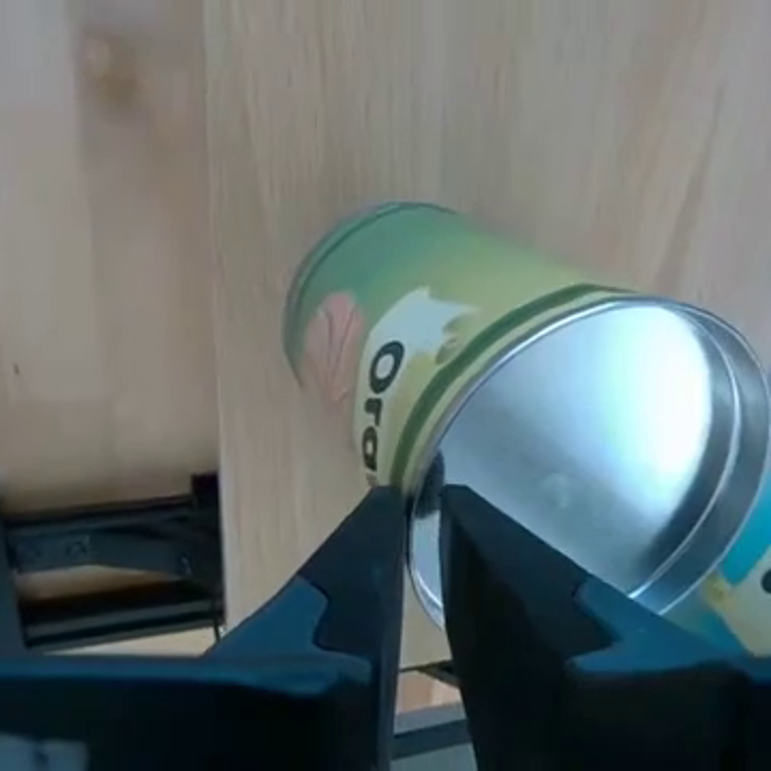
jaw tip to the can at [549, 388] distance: 40 mm
